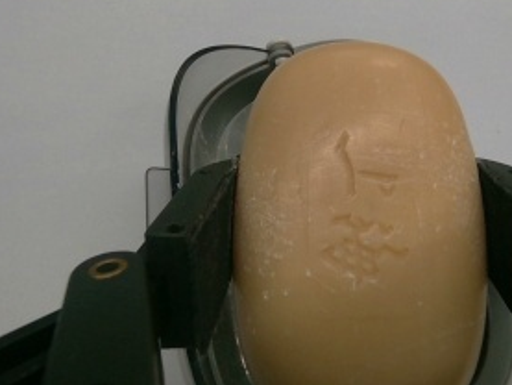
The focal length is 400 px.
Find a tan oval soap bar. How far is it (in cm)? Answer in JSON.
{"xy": [359, 252], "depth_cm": 7.2}
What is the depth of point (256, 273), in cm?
7.6
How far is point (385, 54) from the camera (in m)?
0.091
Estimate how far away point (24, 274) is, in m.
0.147
